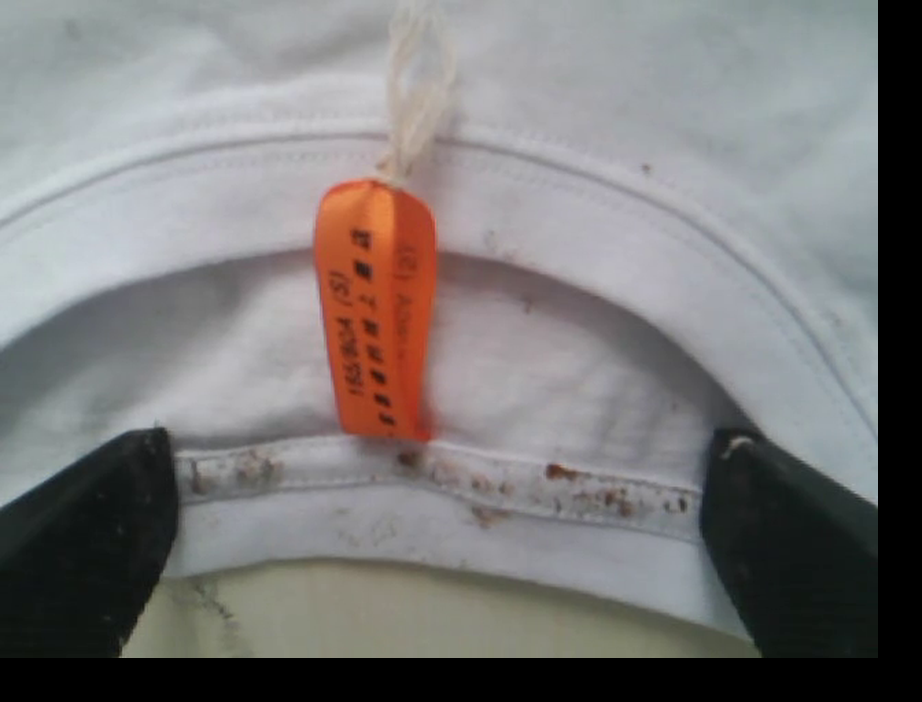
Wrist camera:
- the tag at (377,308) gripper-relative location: Left 1.0 cm, up 3.8 cm and back 1.4 cm
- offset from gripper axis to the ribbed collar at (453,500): Right 0.1 cm and down 0.6 cm
